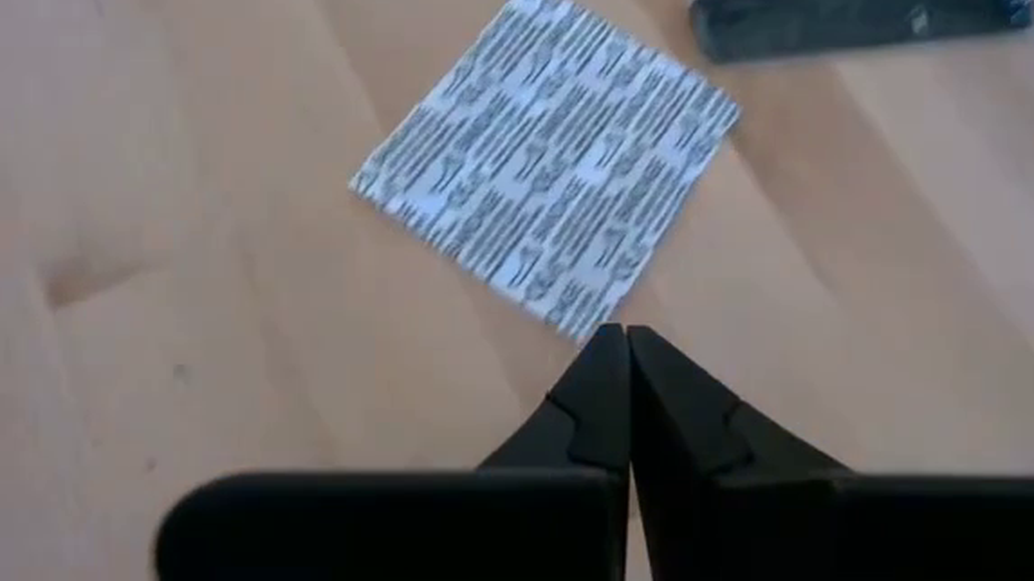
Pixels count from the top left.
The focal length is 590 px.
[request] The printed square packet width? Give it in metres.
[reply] about 0.082m
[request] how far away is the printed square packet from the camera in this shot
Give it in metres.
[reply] about 0.172m
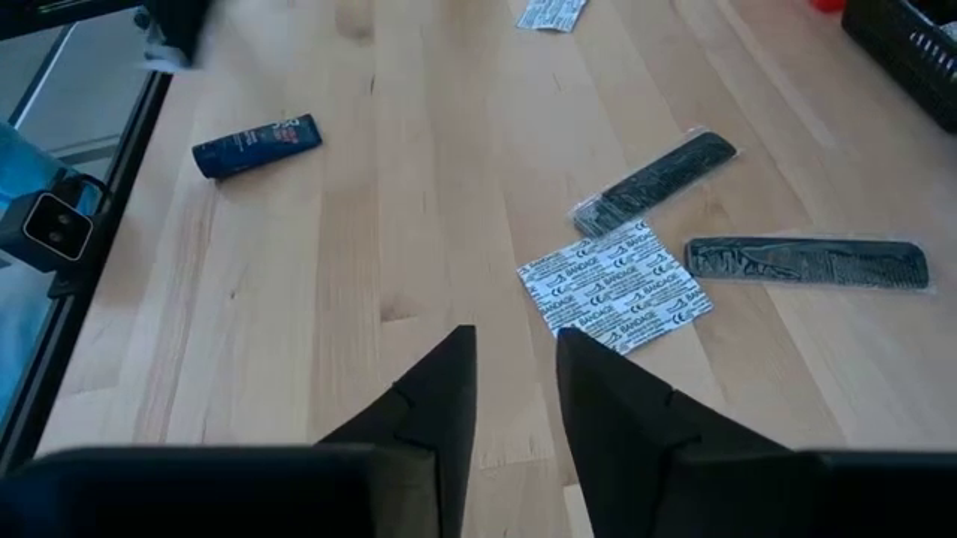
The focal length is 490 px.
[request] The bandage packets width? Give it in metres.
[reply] about 0.091m
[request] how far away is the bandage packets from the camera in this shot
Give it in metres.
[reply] about 0.301m
